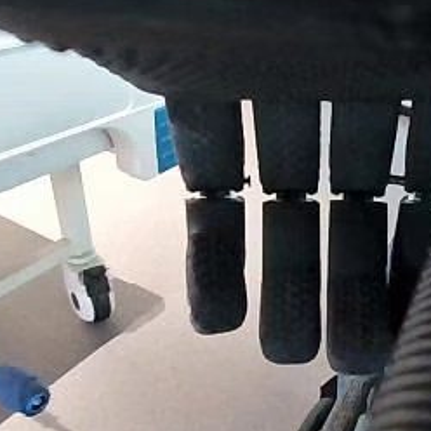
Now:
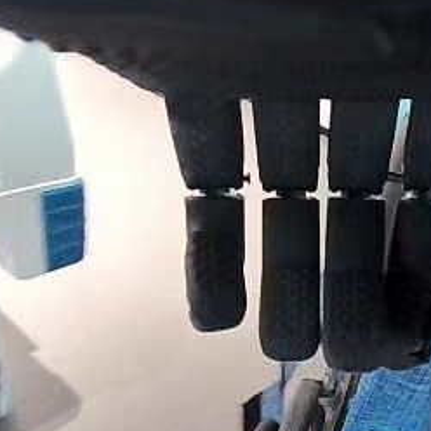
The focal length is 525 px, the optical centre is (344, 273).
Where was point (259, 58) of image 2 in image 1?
on the gripper
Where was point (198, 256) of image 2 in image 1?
on the gripper
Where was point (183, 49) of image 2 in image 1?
on the gripper
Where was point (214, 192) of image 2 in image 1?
on the gripper
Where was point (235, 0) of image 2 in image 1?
on the gripper
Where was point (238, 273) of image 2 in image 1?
on the gripper
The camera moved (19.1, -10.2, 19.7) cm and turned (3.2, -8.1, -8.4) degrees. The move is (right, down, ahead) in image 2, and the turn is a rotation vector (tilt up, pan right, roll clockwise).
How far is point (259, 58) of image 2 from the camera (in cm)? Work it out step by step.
Same point in image 1: it moves with the camera, so can't triangulate
Depth by eye ≈ 7.0 cm
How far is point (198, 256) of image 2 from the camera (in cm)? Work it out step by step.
Same point in image 1: it moves with the camera, so can't triangulate
Depth by eye ≈ 12.9 cm
